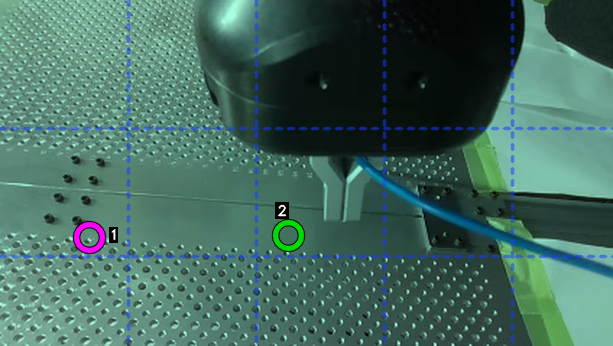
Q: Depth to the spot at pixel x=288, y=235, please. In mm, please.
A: 530 mm.
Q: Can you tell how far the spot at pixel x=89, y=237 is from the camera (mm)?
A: 492 mm.
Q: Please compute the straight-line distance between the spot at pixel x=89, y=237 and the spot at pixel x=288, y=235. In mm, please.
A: 223 mm.
